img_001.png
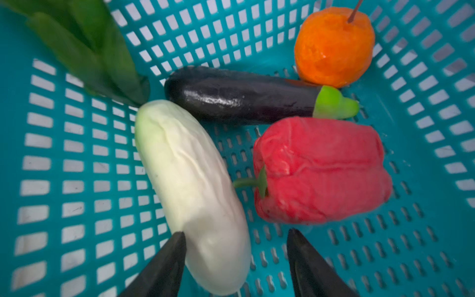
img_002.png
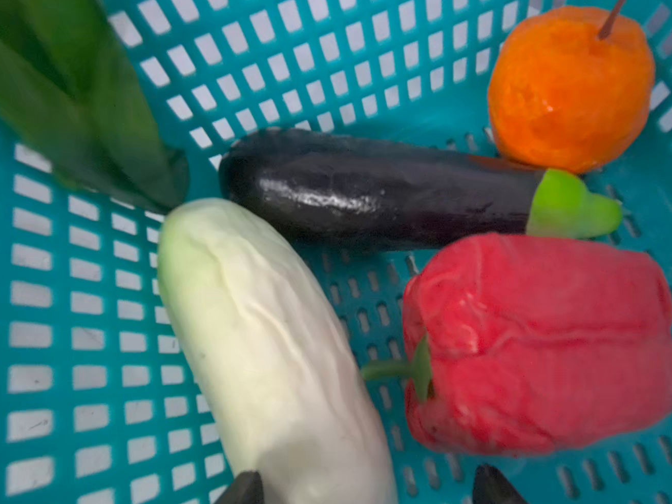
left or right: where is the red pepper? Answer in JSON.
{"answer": "right"}
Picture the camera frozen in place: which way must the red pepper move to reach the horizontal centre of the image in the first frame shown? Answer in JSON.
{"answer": "left"}
